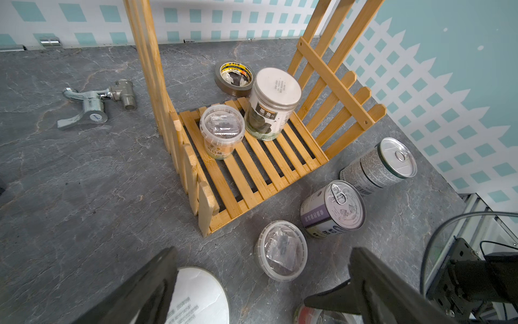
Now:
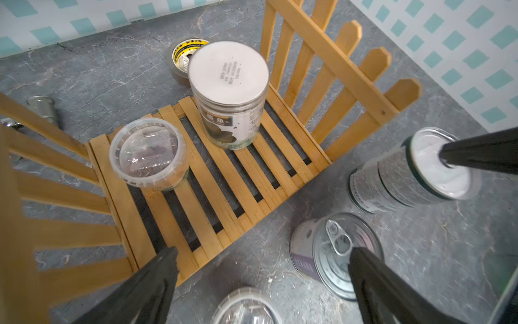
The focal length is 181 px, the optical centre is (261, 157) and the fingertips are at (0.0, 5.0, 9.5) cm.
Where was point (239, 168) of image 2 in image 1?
[267, 153]
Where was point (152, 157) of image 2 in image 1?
[225, 129]
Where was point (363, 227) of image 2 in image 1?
[353, 194]
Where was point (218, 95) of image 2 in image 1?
[273, 97]
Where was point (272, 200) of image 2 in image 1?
[290, 177]
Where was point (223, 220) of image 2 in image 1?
[258, 185]
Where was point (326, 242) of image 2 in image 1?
[332, 195]
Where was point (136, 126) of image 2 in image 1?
[213, 109]
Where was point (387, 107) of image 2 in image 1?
[368, 119]
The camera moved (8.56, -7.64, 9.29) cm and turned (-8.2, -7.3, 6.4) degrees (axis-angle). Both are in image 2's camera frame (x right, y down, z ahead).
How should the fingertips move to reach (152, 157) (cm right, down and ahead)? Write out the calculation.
Match in image 1: (225, 129)
Lens distortion: small
Corrected for the turn = (225, 129) rotated by (8.2, 7.3, -6.4) degrees = (243, 106)
Disparity in x = 243 - 152 = 91 px
Pixels from centre = 243 - 261 = -18 px
Depth = (focal length * move right - pixels from centre * move ahead) / disparity = (181 * 8.56 - (-18) * 9.29) / 91 = (1549.36 - (-167.22)) / 91 = 1716.58 / 91 = 18.9 cm
Right of the camera = (x - centre x) * depth / focal length = (152 - 261) * 18.9 / 181 = -11.4 cm
Down from the camera = (y - centre y) * depth / focal length = (157 - 157) * 18.9 / 181 = 0.0 cm
From the fingertips = (right, down, depth) - fingertips = (-11.4, 0.0, 18.9) - (0.0, 5.0, 9.5) = (-11.4, -5.0, 9.4) cm
Would closing now pinch that exact spot? no
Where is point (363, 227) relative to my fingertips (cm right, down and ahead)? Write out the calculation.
Match in image 1: (353, 194)
Lens distortion: small
Corrected for the turn = (353, 194) rotated by (8.2, 7.3, -6.4) degrees = (385, 157)
Disparity in y = 157 - 227 = -70 px
Pixels from centre = 157 - 157 = 0 px
Depth = (focal length * move down - pixels from centre * move ahead) / disparity = (181 * (-7.64) - 0 * 9.29) / (-70) = (-1382.84 - 0) / (-70) = -1382.84 / (-70) = 19.8 cm
Right of the camera: about 11.2 cm
Down from the camera: about 7.2 cm
From the fingertips = (right, down, depth) - fingertips = (11.2, 7.2, 19.8) - (0.0, 5.0, 9.5) = (11.2, 2.2, 10.3) cm
Would closing now pinch that exact spot? no
